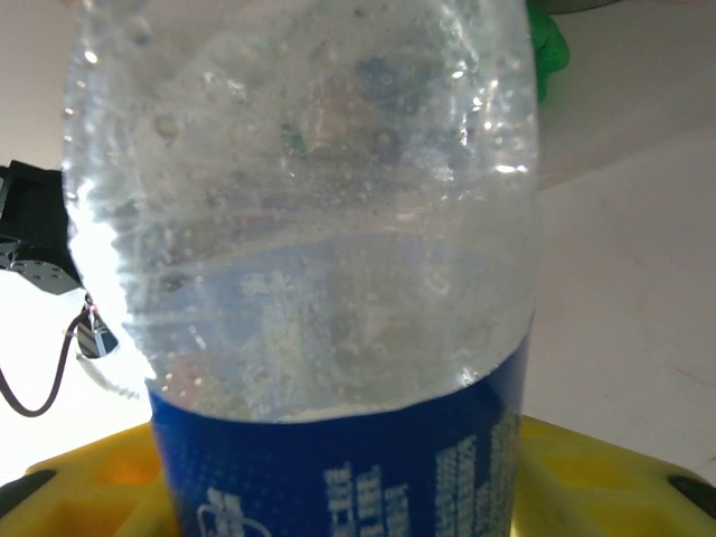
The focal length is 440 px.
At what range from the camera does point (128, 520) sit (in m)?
0.055

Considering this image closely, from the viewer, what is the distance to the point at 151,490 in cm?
6.0

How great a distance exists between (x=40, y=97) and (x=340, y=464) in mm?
723

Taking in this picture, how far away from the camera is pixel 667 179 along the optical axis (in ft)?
0.881

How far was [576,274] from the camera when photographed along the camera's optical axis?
272 mm

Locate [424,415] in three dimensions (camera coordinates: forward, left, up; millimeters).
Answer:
(36, -6, -12)

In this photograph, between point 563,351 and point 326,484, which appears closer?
point 326,484

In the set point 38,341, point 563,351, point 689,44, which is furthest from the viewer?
point 38,341

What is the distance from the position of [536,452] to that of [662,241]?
0.805 feet

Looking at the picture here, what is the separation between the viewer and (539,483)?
62mm

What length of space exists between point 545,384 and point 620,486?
0.212 metres

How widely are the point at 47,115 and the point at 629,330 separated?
0.714m

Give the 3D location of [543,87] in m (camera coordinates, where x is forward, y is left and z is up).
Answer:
(0.301, -0.129, 0.125)

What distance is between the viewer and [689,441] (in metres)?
0.221

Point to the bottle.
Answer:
[302,224]

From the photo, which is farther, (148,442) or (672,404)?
(672,404)

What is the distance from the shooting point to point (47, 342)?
50.7 centimetres

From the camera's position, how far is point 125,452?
0.071 metres
